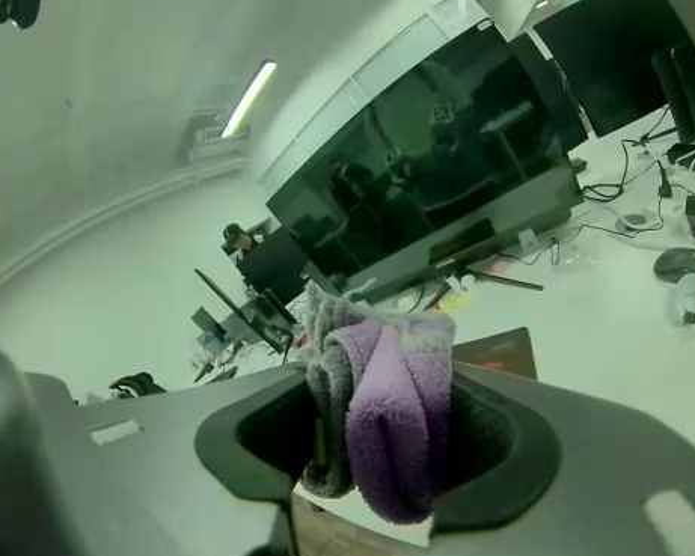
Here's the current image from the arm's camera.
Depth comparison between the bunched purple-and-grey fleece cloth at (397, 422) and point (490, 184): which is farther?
point (490, 184)
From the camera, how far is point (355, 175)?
434 millimeters
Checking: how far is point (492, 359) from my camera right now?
330 millimeters
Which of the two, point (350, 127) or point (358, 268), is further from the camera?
point (358, 268)
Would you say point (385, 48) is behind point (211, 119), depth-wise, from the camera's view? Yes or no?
no
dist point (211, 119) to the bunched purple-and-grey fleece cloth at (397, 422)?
4087 millimeters
